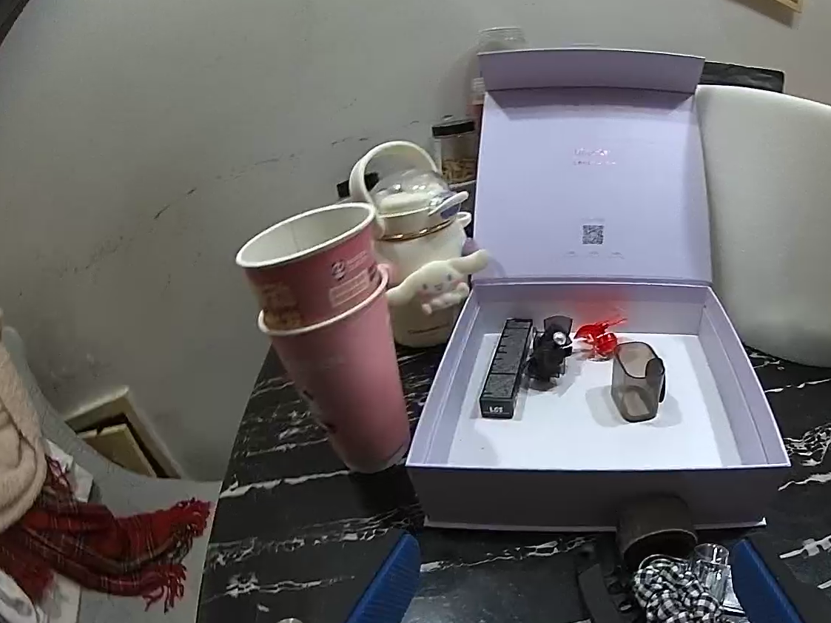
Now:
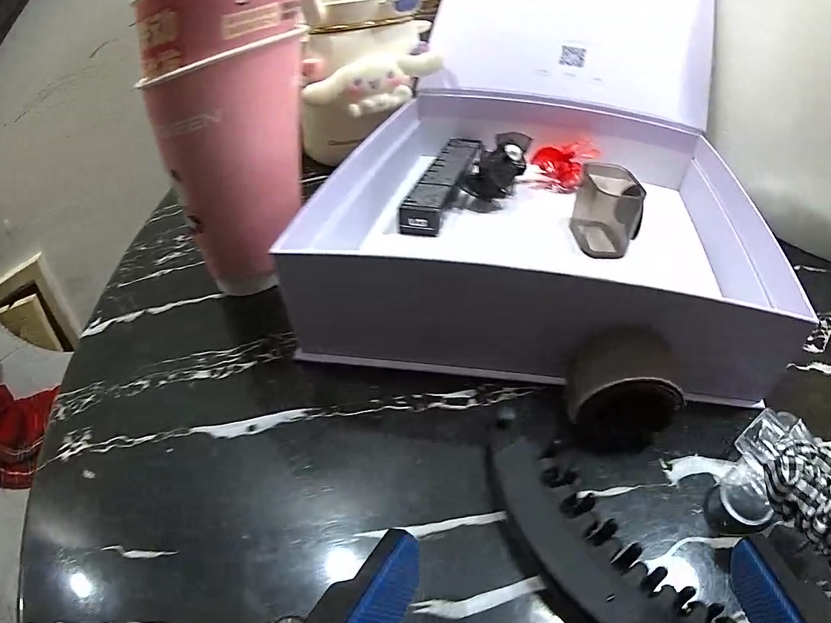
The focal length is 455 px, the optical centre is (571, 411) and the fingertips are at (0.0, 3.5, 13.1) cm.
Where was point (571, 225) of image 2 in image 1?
[612, 393]
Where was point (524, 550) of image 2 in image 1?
out of view
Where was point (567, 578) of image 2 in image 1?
out of view
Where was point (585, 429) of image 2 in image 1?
[631, 562]
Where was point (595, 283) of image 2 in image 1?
[630, 473]
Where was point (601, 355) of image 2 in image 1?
[639, 516]
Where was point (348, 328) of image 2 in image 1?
[464, 508]
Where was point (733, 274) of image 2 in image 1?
[740, 420]
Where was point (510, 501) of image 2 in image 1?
[591, 611]
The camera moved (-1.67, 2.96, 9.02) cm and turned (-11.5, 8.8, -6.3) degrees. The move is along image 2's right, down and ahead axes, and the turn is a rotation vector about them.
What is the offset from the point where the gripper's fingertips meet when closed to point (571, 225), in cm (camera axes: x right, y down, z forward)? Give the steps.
Match in image 1: (612, 393)
Lens distortion: too large to triangulate
Estimated depth ~ 25.8 cm
Right of the camera ~ 0.0 cm
Down from the camera ~ -11.2 cm
Offset = (right, down, depth) - fingertips = (0.0, -11.2, 25.8) - (0.0, 3.5, 13.1) = (0.0, -14.7, 12.7) cm
Between the fingers? no
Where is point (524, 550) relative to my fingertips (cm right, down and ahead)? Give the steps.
Match in image 1: out of view, so can't triangulate
Estimated depth ~ 15.1 cm
Right of the camera ~ -1.6 cm
Down from the camera ~ 4.8 cm
Offset = (right, down, depth) - fingertips = (-1.6, 4.8, 15.1) - (0.0, 3.5, 13.1) = (-1.6, 1.3, 2.0) cm
Between the fingers? no
